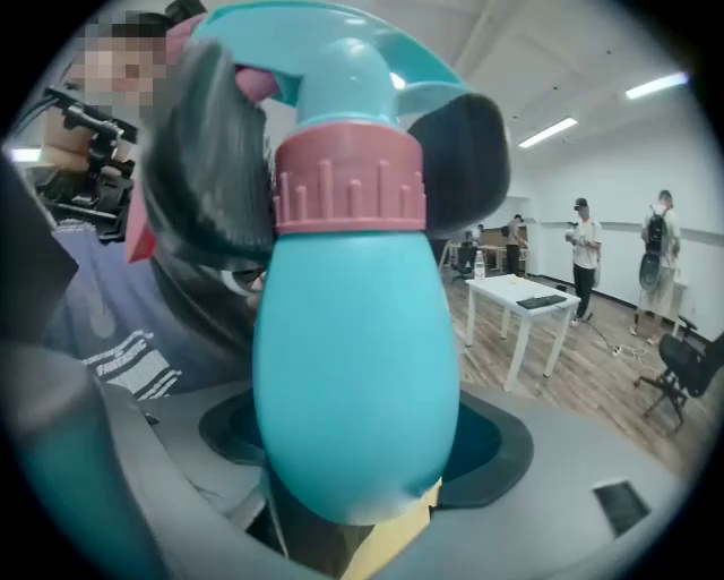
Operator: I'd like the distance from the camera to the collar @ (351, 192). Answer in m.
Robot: 0.052m
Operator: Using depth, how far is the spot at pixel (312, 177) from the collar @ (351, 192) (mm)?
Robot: 15mm
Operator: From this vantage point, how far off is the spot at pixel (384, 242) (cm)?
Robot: 5.6cm
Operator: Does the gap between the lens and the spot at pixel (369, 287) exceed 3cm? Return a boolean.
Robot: True
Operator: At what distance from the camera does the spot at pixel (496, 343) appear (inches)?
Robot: 69.9in
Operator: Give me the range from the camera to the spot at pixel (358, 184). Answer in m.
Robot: 0.051m
